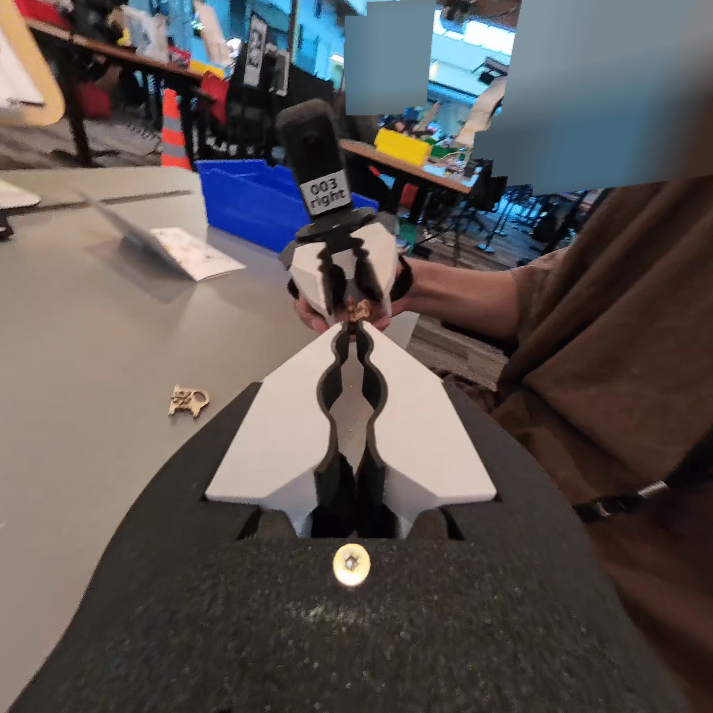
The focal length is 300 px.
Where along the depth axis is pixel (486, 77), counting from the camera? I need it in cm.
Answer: 219.4
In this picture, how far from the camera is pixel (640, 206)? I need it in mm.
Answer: 245
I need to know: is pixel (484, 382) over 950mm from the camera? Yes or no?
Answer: yes
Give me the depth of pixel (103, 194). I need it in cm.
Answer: 55.3
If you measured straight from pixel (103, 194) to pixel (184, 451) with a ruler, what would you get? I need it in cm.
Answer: 71.8
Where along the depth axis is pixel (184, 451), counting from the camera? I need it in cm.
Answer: 7.3
